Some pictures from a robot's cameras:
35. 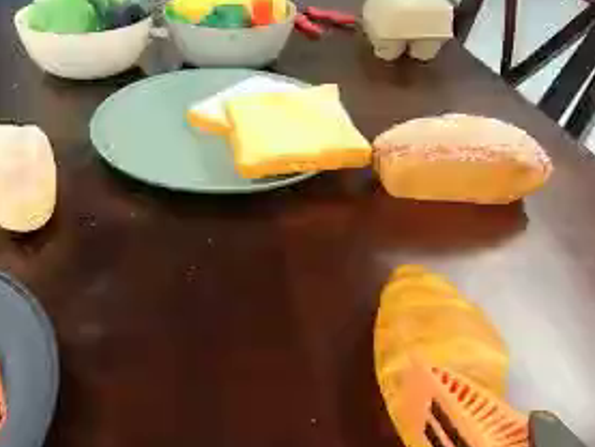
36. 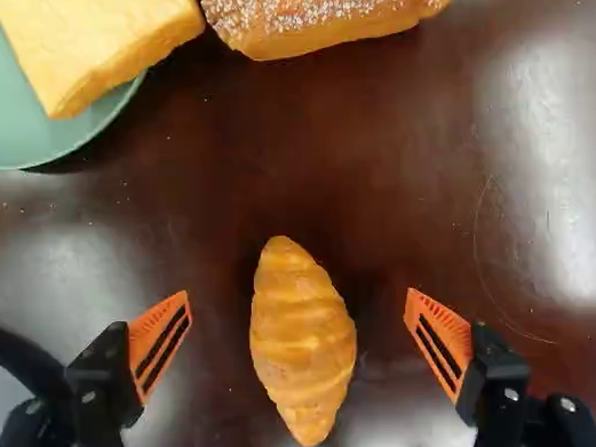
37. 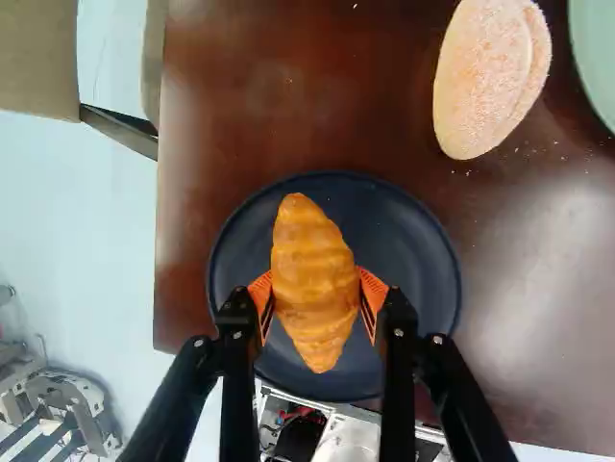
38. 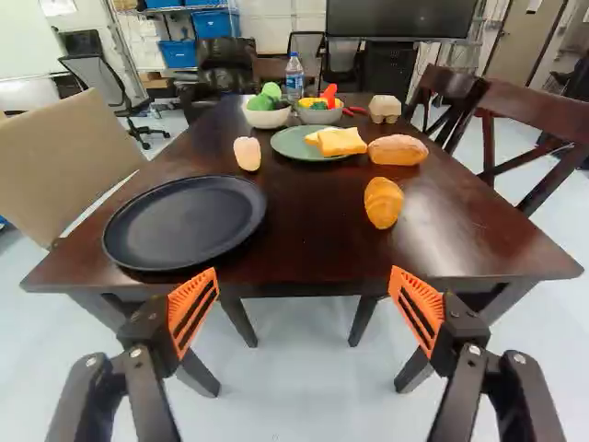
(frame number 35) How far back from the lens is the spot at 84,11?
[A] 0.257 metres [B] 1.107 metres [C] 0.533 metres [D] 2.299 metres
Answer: [C] 0.533 metres
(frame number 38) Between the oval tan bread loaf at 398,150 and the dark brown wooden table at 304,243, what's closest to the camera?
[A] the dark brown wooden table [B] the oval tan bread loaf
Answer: [A] the dark brown wooden table
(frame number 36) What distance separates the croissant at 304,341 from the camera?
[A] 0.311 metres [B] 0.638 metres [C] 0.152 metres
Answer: [C] 0.152 metres
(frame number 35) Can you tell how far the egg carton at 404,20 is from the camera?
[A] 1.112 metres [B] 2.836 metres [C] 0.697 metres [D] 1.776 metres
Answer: [C] 0.697 metres
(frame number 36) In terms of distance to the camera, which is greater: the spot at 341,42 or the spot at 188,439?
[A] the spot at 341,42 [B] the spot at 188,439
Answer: [B] the spot at 188,439
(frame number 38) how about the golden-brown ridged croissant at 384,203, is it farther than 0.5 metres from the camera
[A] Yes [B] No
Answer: [B] No
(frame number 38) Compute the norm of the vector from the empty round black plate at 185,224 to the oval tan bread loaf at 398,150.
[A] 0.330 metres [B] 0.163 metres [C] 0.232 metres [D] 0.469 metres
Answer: [D] 0.469 metres
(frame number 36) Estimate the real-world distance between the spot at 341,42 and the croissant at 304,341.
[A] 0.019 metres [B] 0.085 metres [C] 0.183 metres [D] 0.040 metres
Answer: [C] 0.183 metres
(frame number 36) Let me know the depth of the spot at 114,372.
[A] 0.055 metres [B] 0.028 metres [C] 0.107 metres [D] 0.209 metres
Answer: [C] 0.107 metres
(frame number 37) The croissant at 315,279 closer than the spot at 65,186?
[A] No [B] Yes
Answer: [B] Yes
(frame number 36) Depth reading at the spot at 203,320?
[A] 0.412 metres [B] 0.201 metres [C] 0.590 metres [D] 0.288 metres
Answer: [B] 0.201 metres
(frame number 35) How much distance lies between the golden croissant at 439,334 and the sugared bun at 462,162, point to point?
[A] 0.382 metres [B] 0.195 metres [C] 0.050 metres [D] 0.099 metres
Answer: [B] 0.195 metres
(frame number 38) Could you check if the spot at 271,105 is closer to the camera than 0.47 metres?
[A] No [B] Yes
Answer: [A] No
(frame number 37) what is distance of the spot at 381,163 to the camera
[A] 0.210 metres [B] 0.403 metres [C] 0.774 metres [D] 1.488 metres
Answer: [A] 0.210 metres
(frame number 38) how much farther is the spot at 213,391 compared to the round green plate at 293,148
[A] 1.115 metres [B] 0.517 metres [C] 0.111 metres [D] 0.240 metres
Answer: [C] 0.111 metres
